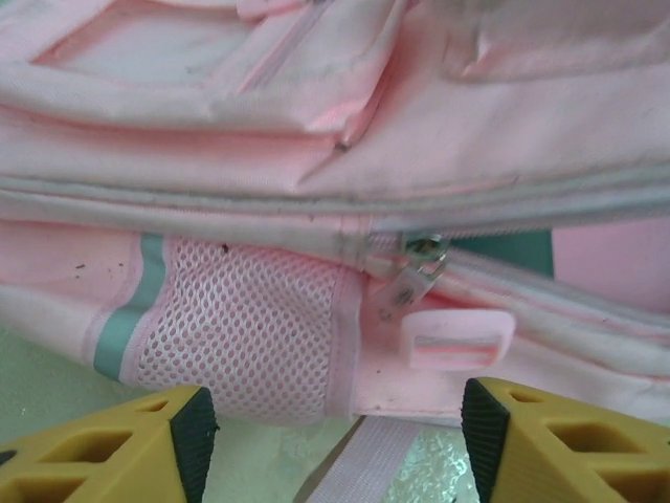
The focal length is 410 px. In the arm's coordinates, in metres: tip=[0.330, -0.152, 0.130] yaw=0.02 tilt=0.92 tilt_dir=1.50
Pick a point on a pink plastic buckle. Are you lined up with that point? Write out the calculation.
Pink plastic buckle: at (458, 337)
Where the gripper would land if it went straight down: (314, 415)
Offset right in the image ≈ 0.044 m
Offset up in the image ≈ 0.024 m
Image right, in the arm's axes = (cos(yaw), sin(yaw)) = (cos(0.02), sin(0.02)) = (1.000, 0.020)
Image up, in the arm's axes = (-sin(yaw), cos(yaw)) = (-0.020, 1.000)
Move = offset right · image right + offset up · image up = 0.044 · (1.000, 0.020) + 0.024 · (-0.020, 1.000) = (0.044, 0.025) m
New position = tip + move = (0.330, -0.152) + (0.044, 0.025) = (0.374, -0.127) m
Distance to move = √(0.044² + 0.025²) = 0.051 m
Lined up (within 0.02 m)? 0.051 ≥ 0.02, so no
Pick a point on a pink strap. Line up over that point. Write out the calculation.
Pink strap: at (366, 461)
Where the gripper would land if it went straight down: (314, 415)
Offset right in the image ≈ 0.031 m
Offset up in the image ≈ -0.015 m
Image right, in the arm's axes = (cos(yaw), sin(yaw)) = (cos(0.02), sin(0.02)) = (1.000, 0.020)
Image up, in the arm's axes = (-sin(yaw), cos(yaw)) = (-0.020, 1.000)
Move = offset right · image right + offset up · image up = 0.031 · (1.000, 0.020) + (-0.015) · (-0.020, 1.000) = (0.031, -0.014) m
New position = tip + move = (0.330, -0.152) + (0.031, -0.014) = (0.361, -0.166) m
Distance to move = √(0.031² + (-0.014)²) = 0.034 m
Lined up to begin with (within 0.02 m)? 0.034 ≥ 0.02, so no
